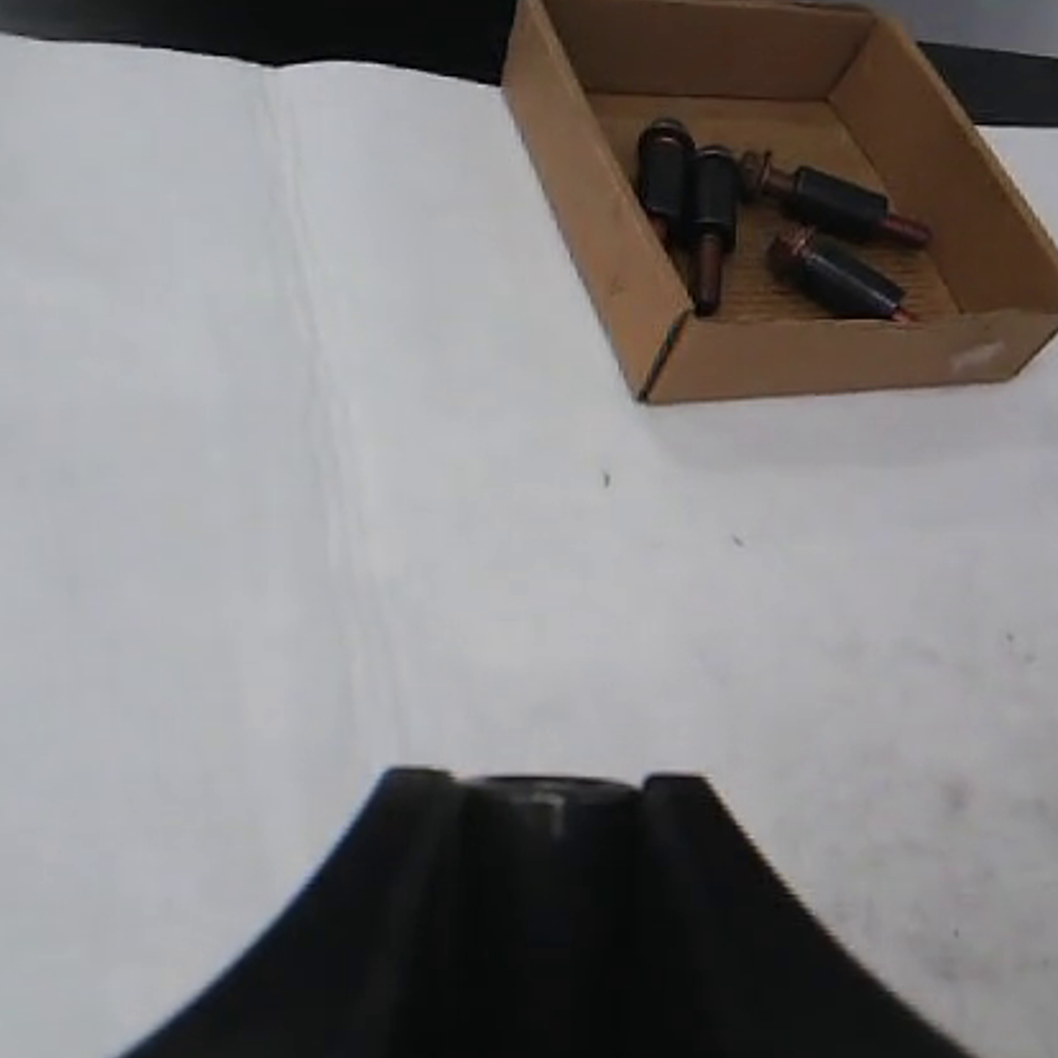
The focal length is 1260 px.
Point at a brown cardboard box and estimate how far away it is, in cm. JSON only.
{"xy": [826, 88], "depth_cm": 50.7}
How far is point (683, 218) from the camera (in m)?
0.428
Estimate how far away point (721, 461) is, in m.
0.382
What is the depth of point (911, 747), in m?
0.339
